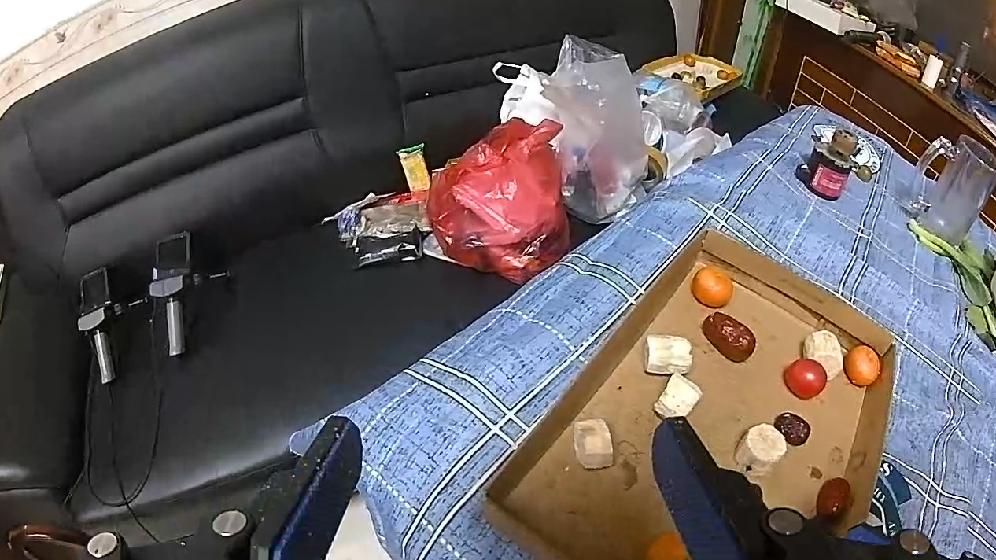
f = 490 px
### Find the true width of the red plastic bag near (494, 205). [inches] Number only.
9.0

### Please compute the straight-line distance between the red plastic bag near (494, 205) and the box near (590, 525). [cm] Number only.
57.8

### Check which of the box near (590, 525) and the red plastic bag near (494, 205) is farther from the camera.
red plastic bag

